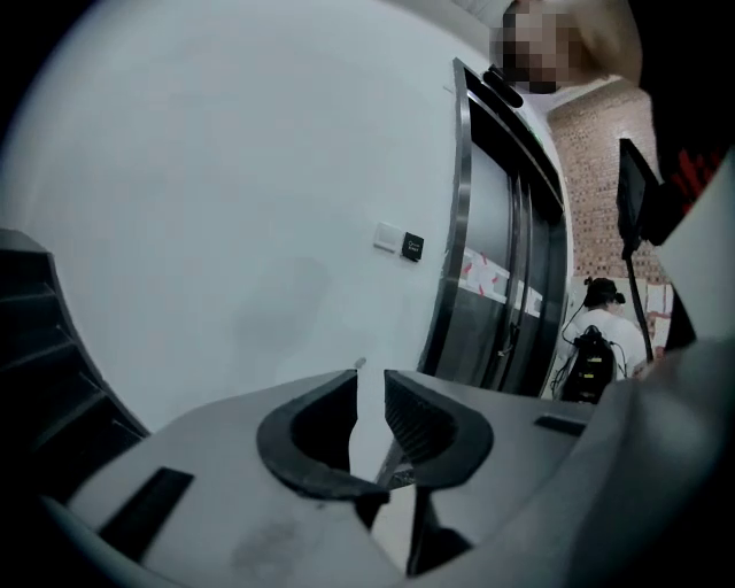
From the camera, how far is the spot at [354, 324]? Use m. 0.558
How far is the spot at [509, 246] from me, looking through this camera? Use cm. 114.5
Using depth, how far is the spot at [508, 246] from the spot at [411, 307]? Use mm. 1156
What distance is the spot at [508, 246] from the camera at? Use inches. 44.8
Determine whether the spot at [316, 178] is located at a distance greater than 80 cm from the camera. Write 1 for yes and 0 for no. 0
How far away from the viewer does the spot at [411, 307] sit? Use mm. 628
